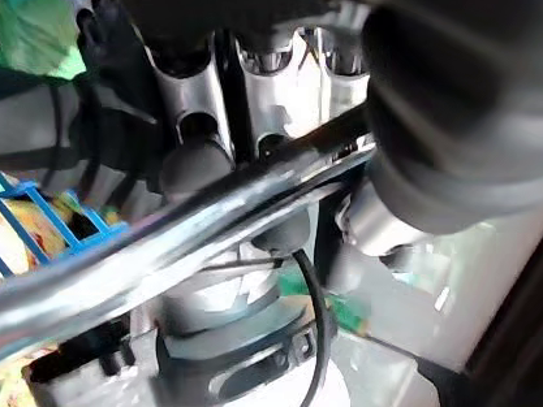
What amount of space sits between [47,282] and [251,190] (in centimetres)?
4.6

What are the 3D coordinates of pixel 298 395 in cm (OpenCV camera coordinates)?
(1.3, 9.4, 18.9)

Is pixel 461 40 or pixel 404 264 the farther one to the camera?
pixel 404 264

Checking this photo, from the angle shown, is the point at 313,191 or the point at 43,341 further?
the point at 313,191

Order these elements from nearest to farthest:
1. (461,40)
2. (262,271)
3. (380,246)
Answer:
(461,40), (380,246), (262,271)

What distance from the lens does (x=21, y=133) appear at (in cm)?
10.8

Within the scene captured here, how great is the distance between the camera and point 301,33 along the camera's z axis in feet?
0.370

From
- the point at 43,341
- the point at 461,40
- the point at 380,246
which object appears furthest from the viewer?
the point at 380,246

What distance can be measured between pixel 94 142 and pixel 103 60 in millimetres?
26

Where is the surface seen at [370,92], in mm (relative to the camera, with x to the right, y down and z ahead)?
(17, -18, 72)

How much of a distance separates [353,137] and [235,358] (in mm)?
111

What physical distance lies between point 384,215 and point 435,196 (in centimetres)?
2.3

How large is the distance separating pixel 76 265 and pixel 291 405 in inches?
5.82

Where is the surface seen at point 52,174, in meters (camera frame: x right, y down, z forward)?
(-0.061, -0.008, 0.117)

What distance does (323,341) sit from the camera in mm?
177

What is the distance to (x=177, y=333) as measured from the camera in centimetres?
18.0

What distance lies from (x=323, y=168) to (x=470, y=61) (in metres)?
0.054

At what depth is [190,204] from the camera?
0.297ft

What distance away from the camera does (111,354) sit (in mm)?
144

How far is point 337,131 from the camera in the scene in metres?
0.103

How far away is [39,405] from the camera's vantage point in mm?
135

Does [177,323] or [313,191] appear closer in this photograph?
[313,191]

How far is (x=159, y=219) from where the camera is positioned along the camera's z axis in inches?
3.45
